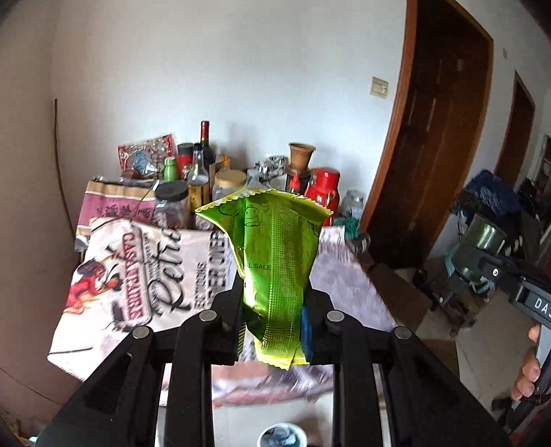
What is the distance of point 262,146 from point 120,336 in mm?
791

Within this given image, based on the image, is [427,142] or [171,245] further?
[427,142]

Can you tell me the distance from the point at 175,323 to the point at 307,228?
1.327 feet

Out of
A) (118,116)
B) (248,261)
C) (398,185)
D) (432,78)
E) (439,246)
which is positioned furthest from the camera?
(398,185)

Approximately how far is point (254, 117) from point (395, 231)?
1653mm

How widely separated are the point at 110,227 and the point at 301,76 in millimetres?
807

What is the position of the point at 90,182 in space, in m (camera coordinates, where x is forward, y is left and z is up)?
(0.515, 0.581, 0.123)

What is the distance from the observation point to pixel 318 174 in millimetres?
606

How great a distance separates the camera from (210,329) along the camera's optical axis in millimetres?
73

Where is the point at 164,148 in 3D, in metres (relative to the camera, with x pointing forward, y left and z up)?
(0.748, 0.425, 0.287)

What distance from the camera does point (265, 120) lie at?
0.787 m

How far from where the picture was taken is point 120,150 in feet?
2.313

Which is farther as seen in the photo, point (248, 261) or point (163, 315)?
point (163, 315)

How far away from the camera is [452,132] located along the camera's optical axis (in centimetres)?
112.4

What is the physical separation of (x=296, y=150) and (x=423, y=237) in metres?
1.513

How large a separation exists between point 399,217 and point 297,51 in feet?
5.349

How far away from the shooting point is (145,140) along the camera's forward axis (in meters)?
0.718

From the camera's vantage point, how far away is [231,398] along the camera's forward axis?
0.960ft

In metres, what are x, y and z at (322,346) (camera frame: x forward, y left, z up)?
(0.067, -0.016, -0.042)

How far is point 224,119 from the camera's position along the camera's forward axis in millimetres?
756

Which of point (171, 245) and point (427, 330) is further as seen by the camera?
point (427, 330)

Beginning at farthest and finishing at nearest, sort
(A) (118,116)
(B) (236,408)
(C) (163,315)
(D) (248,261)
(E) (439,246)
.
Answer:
(E) (439,246) > (A) (118,116) > (C) (163,315) > (B) (236,408) > (D) (248,261)

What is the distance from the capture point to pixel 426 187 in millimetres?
1461
